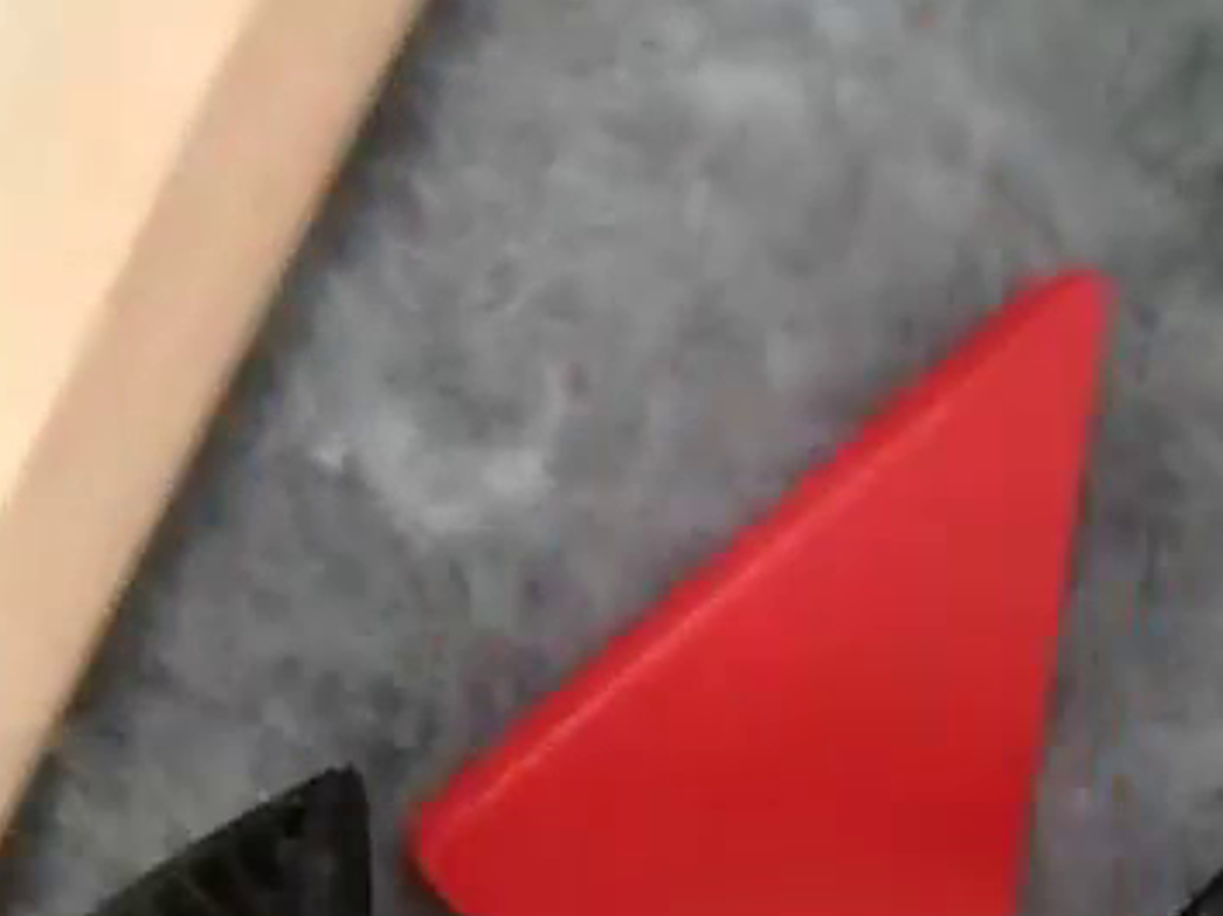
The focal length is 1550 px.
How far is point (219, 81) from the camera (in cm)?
10.8
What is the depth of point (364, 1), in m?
0.107
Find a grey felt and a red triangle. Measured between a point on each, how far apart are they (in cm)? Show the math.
Grey felt: at (813, 46), depth ≈ 11.8 cm
Red triangle: at (744, 848), depth ≈ 12.1 cm
Offset across the image ≈ 6.1 cm
Depth offset = 12.1 - 11.8 = 0.3 cm
Straight-line distance = √(offset across the image² + depth offset²) = √(6.1² + 0.3²) = 6.1 cm
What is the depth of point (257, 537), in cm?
12.1
